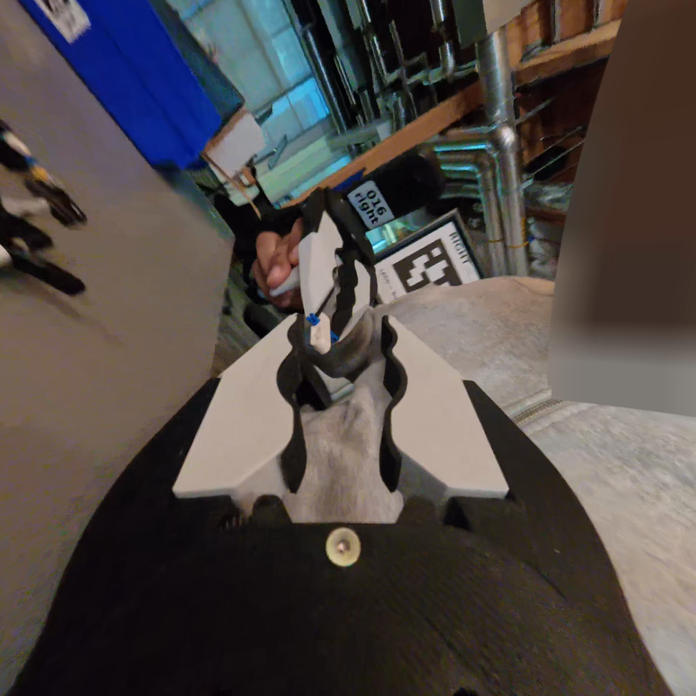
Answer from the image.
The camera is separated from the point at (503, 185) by 242 cm.
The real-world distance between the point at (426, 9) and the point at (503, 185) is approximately 193 cm.
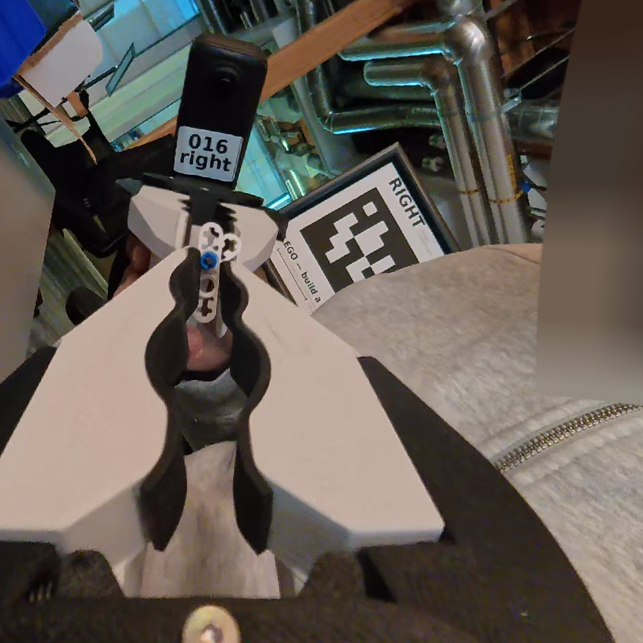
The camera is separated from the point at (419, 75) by 290 cm.
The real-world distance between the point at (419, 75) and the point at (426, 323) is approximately 298 cm.
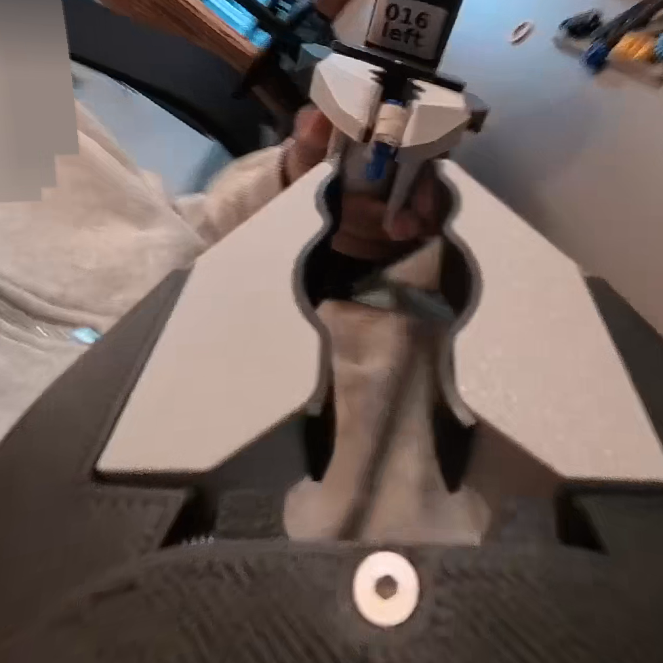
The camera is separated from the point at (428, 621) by 5 cm.
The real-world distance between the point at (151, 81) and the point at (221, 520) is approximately 116 cm.
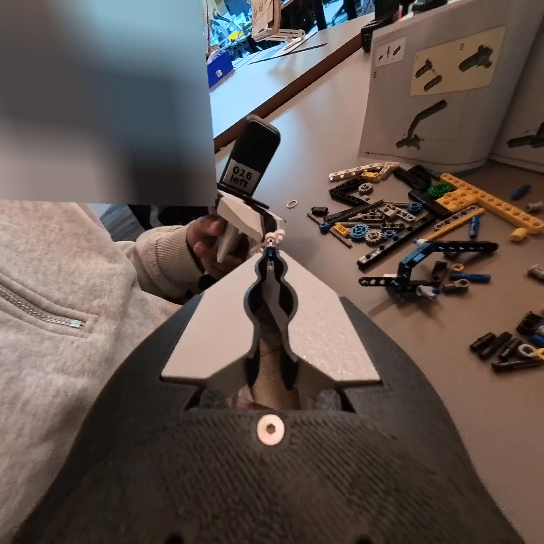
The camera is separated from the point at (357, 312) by 9 cm.
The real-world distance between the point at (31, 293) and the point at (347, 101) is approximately 60 cm.
